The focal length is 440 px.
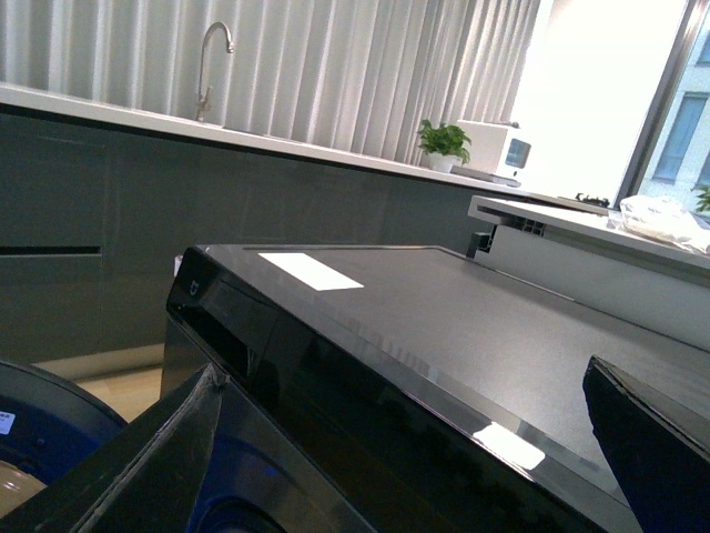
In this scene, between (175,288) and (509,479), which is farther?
(175,288)

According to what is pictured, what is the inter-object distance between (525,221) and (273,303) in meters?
0.587

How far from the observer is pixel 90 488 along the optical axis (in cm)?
6.5

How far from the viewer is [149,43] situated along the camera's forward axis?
1.698 meters

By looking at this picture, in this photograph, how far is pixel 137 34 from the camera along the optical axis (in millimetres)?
1632

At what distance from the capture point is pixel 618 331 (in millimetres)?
601

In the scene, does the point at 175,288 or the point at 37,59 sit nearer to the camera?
the point at 175,288

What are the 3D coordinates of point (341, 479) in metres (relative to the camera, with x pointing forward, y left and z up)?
(0.325, 0.011, -0.153)

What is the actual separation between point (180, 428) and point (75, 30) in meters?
1.942

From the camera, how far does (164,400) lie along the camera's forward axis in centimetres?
8.6

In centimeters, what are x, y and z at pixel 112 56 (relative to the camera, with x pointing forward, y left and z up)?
(163.1, 90.6, 80.4)

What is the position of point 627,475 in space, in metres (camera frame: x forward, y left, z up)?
(0.086, -0.053, -0.040)

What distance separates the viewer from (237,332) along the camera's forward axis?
0.423 meters

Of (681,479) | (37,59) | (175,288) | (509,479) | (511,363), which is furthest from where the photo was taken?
(37,59)

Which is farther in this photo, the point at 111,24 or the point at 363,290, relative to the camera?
the point at 111,24

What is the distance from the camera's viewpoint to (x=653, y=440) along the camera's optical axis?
79 millimetres

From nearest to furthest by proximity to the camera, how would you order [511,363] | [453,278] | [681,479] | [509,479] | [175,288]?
[681,479] → [509,479] → [511,363] → [175,288] → [453,278]

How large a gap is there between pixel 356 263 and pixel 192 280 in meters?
0.228

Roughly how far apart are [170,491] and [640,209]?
89.9cm

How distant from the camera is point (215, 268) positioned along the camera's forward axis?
18.13 inches

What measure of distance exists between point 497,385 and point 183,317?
32.8 centimetres

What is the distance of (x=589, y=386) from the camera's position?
3.85 inches

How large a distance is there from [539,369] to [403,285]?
0.671 feet
